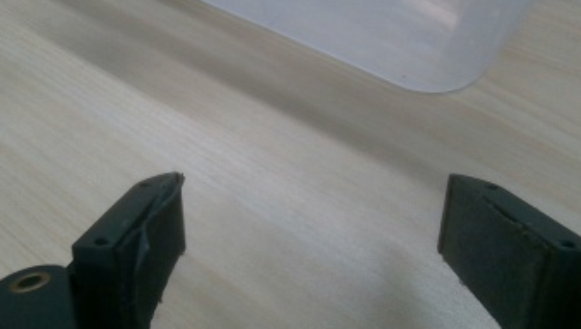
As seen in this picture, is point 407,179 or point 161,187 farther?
point 407,179

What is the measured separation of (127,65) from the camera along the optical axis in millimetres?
163

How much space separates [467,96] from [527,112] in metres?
0.024

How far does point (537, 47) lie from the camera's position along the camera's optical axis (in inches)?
6.58

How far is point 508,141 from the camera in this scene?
0.480 ft

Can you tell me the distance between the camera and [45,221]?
5.15 inches

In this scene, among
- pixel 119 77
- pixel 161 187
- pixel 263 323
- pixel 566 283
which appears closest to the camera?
pixel 566 283

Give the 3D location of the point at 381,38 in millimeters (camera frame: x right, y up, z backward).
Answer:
(41, 56, -169)

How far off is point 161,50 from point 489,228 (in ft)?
0.484

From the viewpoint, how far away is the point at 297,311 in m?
0.118

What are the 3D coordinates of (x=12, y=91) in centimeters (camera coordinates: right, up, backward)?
(-12.1, 3.2, -15.7)

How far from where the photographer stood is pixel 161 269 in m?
0.080

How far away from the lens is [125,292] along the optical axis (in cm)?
6.5

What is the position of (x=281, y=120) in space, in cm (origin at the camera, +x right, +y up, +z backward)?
(-0.4, 1.8, -15.0)

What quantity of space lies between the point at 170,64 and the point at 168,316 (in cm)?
10.5

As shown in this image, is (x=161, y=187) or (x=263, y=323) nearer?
(x=161, y=187)

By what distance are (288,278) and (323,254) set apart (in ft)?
0.046

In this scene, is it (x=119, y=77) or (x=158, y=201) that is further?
(x=119, y=77)

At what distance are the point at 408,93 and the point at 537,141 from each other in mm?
52

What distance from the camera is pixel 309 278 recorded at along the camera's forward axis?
12.3 centimetres

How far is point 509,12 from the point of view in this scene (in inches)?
6.93

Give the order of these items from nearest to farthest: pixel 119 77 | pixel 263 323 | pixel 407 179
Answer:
pixel 263 323
pixel 407 179
pixel 119 77

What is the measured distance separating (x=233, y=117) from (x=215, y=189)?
32 mm
